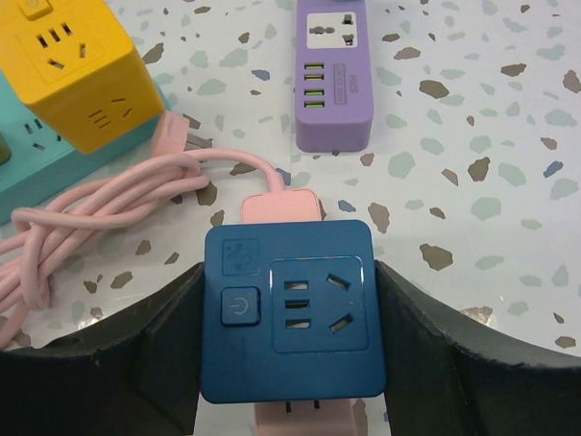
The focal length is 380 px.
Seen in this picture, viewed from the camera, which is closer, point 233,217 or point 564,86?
point 233,217

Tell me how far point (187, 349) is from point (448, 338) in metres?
0.074

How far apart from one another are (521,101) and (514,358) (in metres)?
0.263

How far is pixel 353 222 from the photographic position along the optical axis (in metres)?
0.130

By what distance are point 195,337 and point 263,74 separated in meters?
0.218

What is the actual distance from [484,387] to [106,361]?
0.063m

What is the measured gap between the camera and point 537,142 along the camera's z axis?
0.248 metres

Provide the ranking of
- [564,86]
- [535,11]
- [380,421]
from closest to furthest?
[380,421], [564,86], [535,11]

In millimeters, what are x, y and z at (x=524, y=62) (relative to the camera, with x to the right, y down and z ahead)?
(172, -114, 275)

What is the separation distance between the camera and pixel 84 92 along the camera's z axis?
183 mm

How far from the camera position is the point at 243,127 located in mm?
264

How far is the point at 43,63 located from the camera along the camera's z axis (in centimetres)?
17.3

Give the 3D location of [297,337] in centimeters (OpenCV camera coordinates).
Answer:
(0.2, 3.8, 11.9)

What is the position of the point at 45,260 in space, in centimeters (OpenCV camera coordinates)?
(-13.2, 2.3, 20.3)

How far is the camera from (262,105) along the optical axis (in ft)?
0.889

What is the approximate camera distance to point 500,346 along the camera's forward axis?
6.8 cm

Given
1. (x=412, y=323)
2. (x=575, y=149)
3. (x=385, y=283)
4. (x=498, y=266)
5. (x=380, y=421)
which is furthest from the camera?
(x=575, y=149)

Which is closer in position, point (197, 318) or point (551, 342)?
point (197, 318)

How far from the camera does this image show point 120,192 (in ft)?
0.668

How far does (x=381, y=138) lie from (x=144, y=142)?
0.163m

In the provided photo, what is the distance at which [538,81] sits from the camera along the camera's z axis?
268mm

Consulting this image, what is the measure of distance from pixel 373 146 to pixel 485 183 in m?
0.075

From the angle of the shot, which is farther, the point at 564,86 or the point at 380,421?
the point at 564,86
